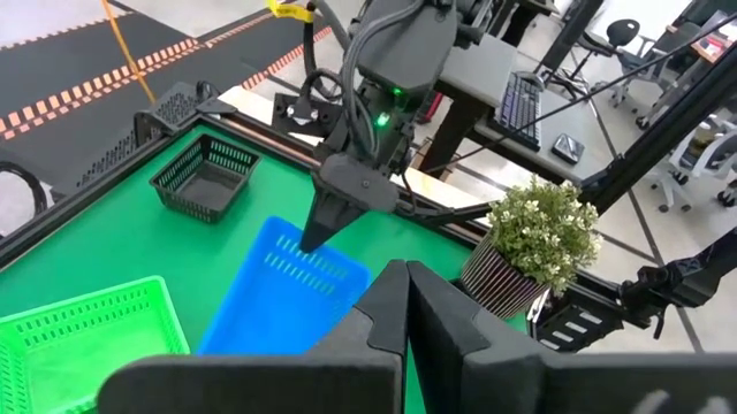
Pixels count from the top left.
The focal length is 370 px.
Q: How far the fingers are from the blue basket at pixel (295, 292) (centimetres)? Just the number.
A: 26.6
